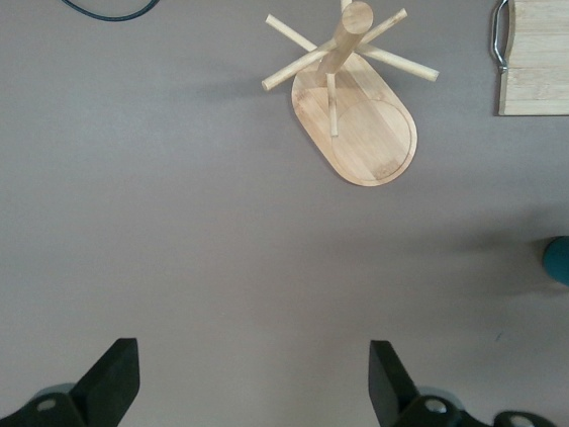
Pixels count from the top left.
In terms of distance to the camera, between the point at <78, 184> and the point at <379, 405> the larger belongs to the point at <78, 184>.
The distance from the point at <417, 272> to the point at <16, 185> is 65 centimeters.
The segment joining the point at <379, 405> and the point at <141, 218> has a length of 55 centimeters.
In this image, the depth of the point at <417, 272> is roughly 63 centimeters.
